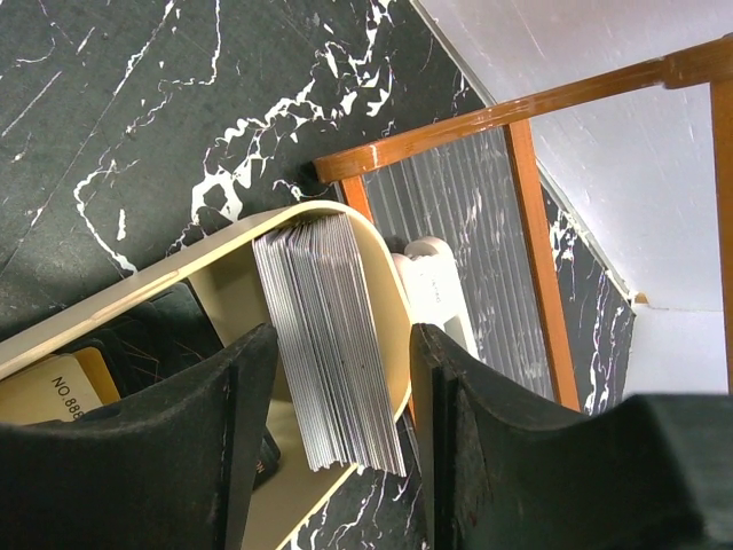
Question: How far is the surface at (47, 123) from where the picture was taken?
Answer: 14.2 cm

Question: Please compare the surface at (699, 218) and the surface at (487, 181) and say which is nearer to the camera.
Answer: the surface at (487, 181)

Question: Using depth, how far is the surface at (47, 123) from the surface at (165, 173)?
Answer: 3.8 cm

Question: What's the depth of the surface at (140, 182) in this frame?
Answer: 16.2 cm

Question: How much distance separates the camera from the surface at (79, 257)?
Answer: 14.9 cm

